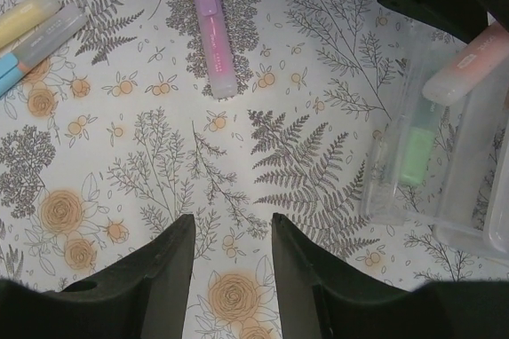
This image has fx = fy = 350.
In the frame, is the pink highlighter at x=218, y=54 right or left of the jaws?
left
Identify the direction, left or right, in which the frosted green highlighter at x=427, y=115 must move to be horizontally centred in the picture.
left
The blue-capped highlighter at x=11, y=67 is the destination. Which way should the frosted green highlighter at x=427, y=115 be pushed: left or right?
left
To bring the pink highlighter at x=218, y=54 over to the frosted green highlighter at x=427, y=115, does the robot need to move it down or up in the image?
down
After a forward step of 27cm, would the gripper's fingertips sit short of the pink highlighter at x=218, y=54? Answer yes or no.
no
